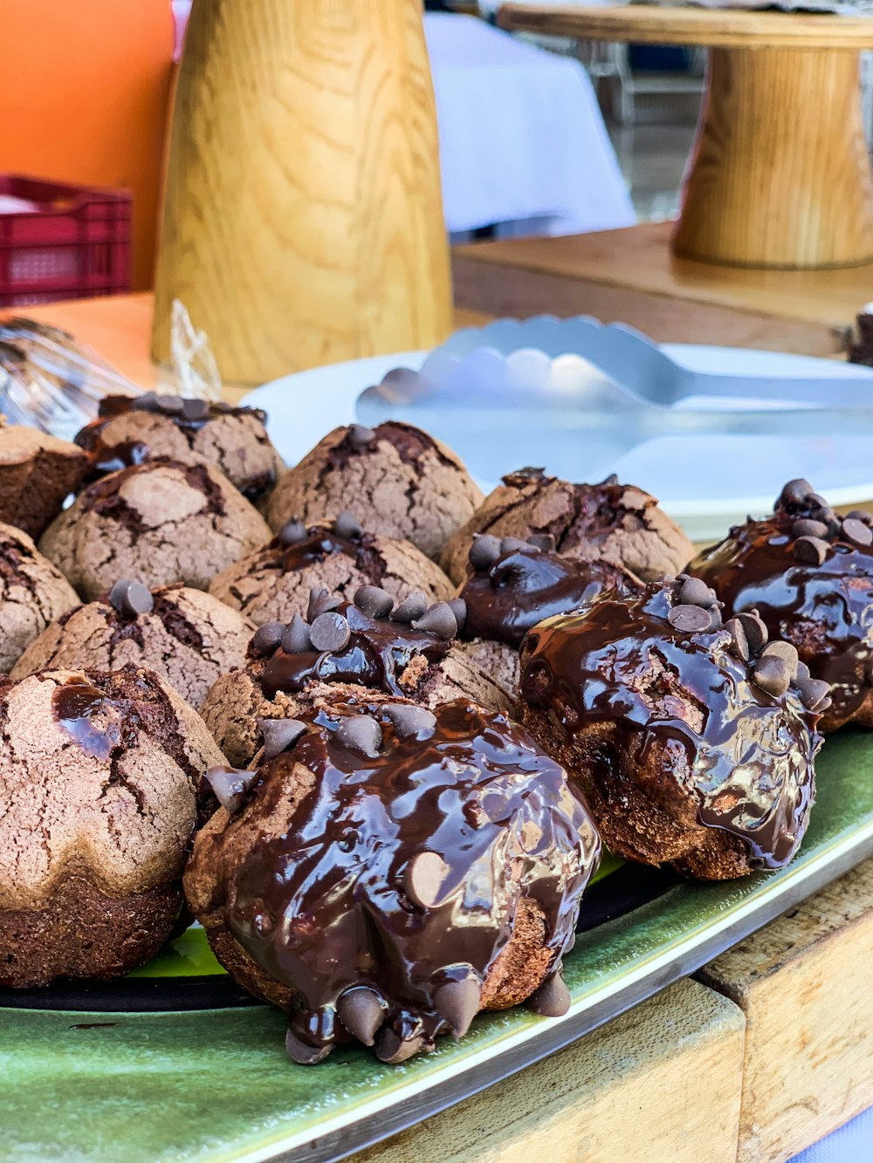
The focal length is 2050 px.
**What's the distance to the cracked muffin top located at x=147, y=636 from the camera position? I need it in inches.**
Roughly 22.4 in from the viewpoint.

